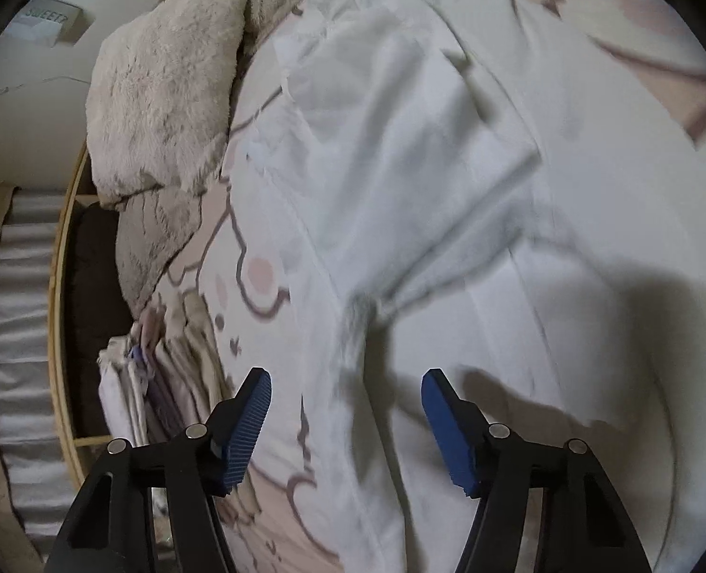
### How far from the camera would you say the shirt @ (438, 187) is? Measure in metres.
0.133

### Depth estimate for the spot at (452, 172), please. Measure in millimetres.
127

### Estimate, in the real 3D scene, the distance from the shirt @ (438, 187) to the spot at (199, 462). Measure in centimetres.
14.9

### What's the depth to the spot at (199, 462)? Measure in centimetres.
6.5

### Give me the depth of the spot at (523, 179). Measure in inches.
4.3

